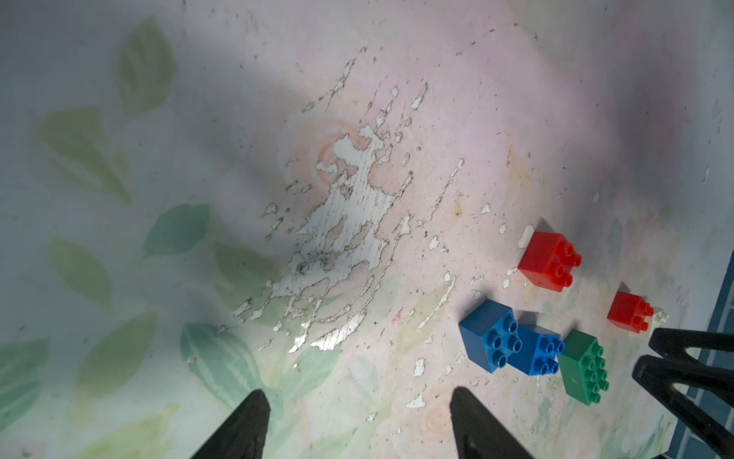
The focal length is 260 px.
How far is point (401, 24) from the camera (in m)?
0.127
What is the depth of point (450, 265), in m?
0.166
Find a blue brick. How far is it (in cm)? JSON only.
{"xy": [487, 329], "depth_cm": 16.5}
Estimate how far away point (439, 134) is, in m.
0.147
